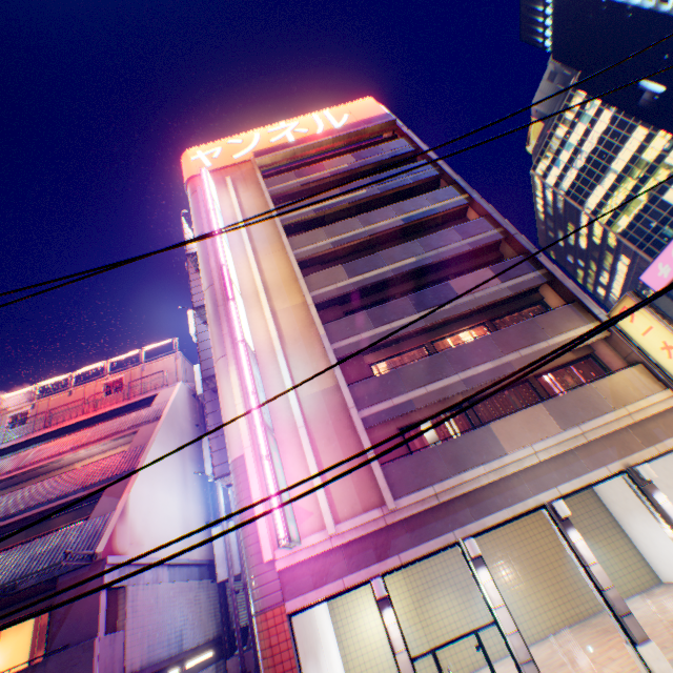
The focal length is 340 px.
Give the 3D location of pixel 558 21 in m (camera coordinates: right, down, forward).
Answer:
(31.73, -44.92, 48.00)

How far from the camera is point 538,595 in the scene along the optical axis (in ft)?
48.0

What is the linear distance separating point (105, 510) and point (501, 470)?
44.3 ft

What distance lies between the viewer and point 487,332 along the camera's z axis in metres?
15.4

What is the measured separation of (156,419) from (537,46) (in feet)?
239

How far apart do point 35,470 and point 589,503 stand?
2727cm

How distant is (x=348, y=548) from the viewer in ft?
33.2

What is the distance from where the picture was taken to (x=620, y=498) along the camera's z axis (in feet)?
49.5

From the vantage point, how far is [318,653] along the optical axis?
437 inches

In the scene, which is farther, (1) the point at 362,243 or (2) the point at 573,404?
(1) the point at 362,243

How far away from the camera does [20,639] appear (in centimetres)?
1068

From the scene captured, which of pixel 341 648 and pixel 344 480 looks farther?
pixel 341 648

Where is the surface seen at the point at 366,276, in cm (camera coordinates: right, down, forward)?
(142, -286, 1594)

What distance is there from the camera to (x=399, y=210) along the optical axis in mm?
18344

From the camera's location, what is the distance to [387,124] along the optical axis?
76.4 feet

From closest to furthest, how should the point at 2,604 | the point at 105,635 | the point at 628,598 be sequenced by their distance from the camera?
the point at 105,635, the point at 2,604, the point at 628,598

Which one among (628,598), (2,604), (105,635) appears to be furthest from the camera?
(628,598)

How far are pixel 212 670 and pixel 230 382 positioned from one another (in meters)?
11.3

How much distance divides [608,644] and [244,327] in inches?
654

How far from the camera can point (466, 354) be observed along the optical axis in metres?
13.0

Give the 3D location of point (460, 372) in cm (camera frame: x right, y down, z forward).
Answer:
(464, 136, 1262)

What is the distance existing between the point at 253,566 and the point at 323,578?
216cm
